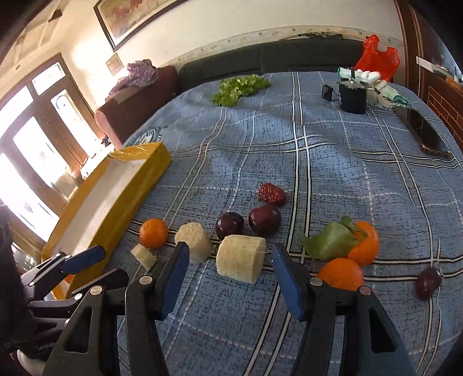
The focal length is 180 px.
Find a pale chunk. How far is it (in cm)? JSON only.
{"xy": [241, 258], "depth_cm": 12.1}
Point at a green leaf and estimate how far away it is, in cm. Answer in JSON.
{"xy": [330, 241], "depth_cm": 11.5}
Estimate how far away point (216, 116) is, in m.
0.351
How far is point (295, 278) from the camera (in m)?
0.076
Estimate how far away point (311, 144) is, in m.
0.198
